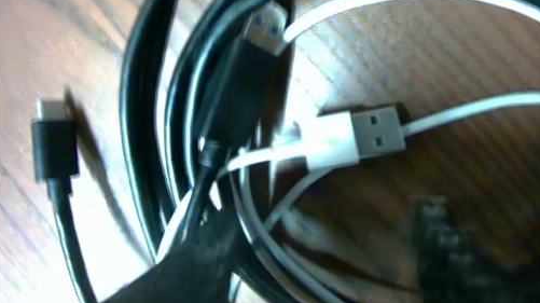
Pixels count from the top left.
The separation between the fingertips and the black plug seen at [54, 148] measures 9.4 centimetres.
The gripper is lined up with the white USB plug seen at [351, 133] once it moves 1.0 centimetres to the right and 2.6 centimetres up.
The fingertips would draw even with the white USB plug seen at [351, 133] after a forward move of 1.4 centimetres.
